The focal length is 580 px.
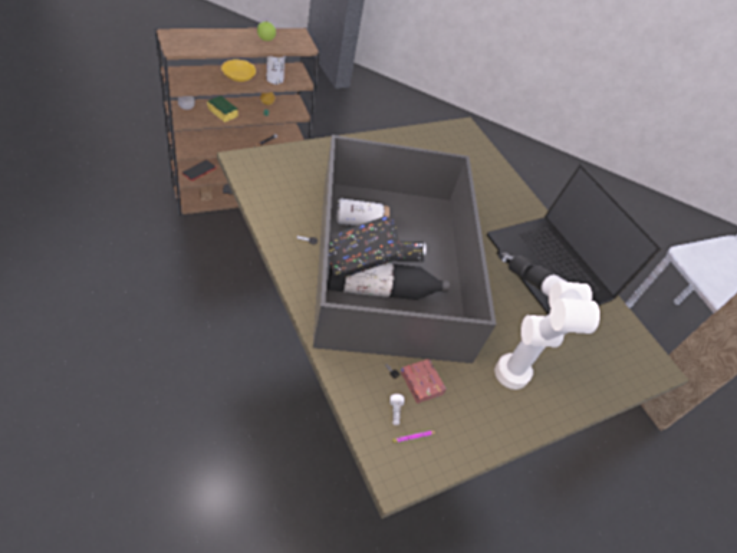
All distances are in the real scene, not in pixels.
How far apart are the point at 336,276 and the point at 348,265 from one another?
0.264ft

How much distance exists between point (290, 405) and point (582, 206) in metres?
1.234

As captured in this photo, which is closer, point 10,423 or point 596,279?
point 596,279

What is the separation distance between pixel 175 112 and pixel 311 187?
37.99 inches

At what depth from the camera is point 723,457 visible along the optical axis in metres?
2.358

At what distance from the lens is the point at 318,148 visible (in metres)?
1.874

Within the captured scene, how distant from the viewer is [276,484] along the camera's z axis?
1973 millimetres

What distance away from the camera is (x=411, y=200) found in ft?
5.880

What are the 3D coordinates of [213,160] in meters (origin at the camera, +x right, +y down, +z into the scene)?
(-0.708, -0.531, 2.708)

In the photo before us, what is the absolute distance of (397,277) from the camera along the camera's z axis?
4.827 ft

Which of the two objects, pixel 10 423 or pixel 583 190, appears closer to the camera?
pixel 583 190

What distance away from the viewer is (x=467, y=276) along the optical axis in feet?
5.074

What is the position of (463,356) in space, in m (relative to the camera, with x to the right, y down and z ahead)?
(0.233, 0.197, 1.423)

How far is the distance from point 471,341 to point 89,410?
55.59 inches

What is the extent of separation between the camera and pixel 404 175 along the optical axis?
5.748 feet

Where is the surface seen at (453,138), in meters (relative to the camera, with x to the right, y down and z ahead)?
(0.294, -0.477, 2.041)

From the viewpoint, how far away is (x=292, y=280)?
4.970 ft

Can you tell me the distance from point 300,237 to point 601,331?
86.4 centimetres

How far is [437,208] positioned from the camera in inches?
70.41

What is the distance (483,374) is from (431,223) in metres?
0.514
